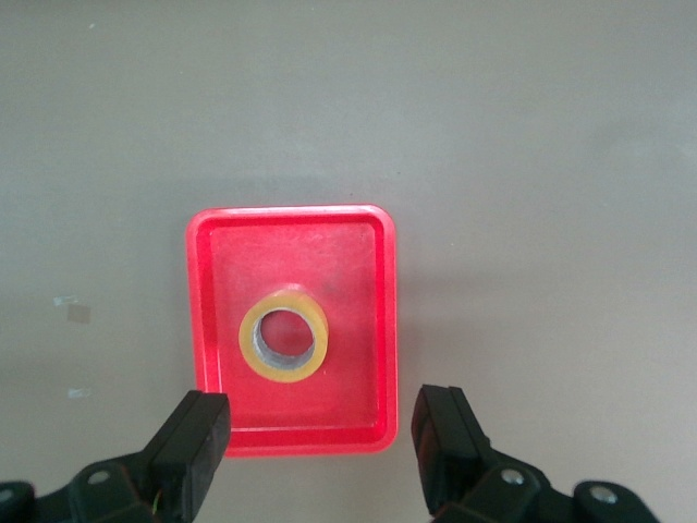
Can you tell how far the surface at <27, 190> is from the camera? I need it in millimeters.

547 mm, roughly.

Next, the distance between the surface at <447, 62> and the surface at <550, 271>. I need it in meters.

It's about 0.307 m.

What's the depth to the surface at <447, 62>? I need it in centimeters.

It's about 53.4 cm away.

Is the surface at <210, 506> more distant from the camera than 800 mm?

no

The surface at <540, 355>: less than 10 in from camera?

no

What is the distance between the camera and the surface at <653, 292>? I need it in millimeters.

It's 573 mm away.

